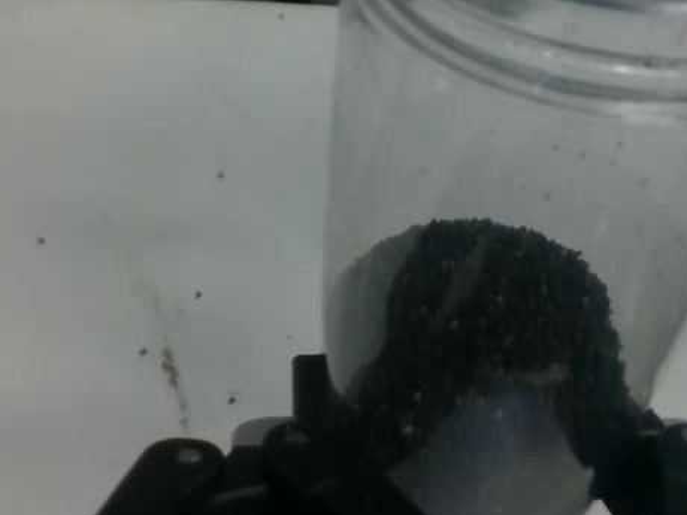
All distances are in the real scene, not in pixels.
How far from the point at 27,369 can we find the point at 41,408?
0.020m

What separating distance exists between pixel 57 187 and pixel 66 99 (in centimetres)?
6.9

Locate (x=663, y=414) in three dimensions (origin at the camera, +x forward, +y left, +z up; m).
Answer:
(0.356, -0.122, -0.060)

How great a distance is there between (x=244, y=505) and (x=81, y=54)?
0.410 m

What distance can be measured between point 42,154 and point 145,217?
0.068 metres

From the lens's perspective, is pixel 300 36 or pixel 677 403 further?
pixel 300 36

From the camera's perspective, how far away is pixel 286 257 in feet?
1.302

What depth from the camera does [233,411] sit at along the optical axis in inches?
13.37

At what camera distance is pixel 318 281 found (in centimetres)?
38.9

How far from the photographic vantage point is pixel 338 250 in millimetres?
405

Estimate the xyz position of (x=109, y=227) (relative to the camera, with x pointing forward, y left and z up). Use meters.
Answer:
(0.401, 0.105, 0.013)

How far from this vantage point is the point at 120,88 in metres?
0.473

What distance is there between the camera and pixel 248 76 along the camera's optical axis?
0.490m

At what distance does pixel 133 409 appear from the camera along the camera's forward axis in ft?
1.103

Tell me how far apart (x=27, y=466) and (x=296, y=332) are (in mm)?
114

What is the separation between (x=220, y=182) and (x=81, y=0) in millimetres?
183

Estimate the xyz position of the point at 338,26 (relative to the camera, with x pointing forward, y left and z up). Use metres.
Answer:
(0.531, 0.003, 0.137)

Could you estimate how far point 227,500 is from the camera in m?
0.130

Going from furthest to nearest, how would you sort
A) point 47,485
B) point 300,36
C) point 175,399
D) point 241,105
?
point 300,36 → point 241,105 → point 175,399 → point 47,485

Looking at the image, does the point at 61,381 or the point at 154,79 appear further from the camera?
the point at 154,79

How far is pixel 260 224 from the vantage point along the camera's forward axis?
410 mm

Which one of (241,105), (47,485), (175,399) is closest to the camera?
(47,485)
